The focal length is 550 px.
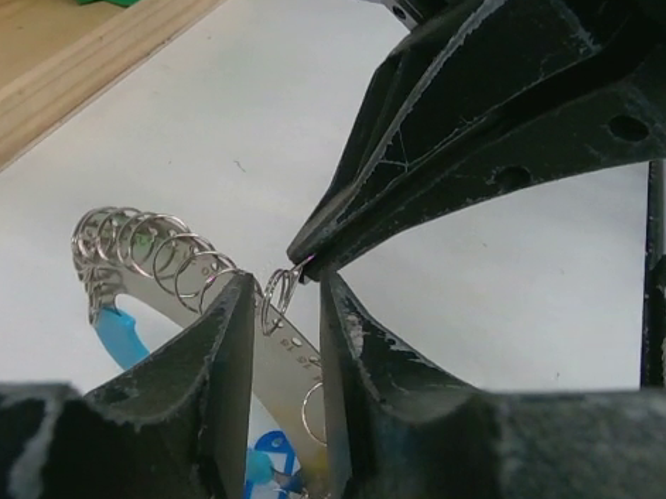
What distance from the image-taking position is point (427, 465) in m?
0.048

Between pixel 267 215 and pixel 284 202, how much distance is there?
0.061 ft

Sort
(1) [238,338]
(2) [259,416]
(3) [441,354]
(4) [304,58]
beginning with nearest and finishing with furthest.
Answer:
1. (1) [238,338]
2. (2) [259,416]
3. (3) [441,354]
4. (4) [304,58]

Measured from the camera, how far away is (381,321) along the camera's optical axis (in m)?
0.351

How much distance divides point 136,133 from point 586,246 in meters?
0.371

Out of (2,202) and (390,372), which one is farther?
(2,202)

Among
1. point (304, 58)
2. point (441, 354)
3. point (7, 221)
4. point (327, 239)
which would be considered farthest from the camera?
point (304, 58)

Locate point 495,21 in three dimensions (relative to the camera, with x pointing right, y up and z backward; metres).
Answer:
(0.033, 0.047, -0.112)

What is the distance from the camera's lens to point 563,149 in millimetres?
129

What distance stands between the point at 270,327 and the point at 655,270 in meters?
0.327

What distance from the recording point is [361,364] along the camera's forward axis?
86 millimetres

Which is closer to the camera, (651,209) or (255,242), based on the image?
(255,242)

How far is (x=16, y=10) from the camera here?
60.0 cm

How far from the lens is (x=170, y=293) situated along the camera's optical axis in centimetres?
18.8

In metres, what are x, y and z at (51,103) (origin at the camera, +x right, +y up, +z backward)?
(-0.240, 0.124, -0.446)

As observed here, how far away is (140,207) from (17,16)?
0.372m

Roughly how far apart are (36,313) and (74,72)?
0.774ft

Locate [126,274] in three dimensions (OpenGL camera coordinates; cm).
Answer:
(-7.4, -0.9, -19.4)

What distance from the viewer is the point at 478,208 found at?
0.430 meters

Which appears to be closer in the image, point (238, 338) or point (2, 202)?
point (238, 338)

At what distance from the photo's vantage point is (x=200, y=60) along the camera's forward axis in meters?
0.557

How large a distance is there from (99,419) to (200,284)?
0.144 metres

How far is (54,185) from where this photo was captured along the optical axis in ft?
1.351
